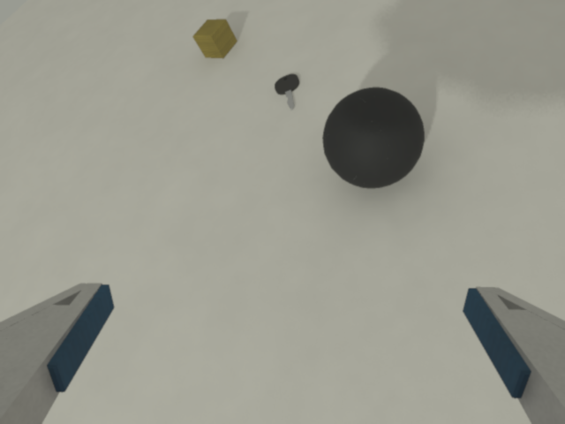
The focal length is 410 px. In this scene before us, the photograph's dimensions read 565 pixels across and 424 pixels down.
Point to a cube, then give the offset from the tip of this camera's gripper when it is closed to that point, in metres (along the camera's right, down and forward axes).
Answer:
(214, 38), offset (-0.078, -0.216, 0.368)

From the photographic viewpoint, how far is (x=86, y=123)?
1.702 ft

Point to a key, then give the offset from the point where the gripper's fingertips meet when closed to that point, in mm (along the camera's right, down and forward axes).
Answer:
[287, 87], offset (4, -140, 302)

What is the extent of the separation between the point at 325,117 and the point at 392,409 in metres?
0.24

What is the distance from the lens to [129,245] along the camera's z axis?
0.36 metres

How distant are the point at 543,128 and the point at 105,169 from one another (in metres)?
0.40

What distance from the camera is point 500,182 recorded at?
259mm

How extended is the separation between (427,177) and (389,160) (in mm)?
50

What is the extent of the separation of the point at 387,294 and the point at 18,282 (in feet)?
1.13

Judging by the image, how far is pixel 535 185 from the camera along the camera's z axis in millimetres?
249

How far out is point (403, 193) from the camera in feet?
0.92

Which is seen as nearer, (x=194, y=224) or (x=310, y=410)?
(x=310, y=410)

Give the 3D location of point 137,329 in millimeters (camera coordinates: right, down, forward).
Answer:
(-108, 87, 302)

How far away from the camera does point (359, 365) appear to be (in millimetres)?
228

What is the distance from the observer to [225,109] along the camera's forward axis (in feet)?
1.38

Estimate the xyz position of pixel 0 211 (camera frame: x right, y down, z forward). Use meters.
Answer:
(-0.329, -0.001, 0.476)

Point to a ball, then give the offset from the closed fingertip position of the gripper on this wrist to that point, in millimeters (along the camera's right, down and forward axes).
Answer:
(373, 138), offset (53, -63, 149)

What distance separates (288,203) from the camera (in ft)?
1.04

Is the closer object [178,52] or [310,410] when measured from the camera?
[310,410]

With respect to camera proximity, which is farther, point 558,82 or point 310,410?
point 558,82
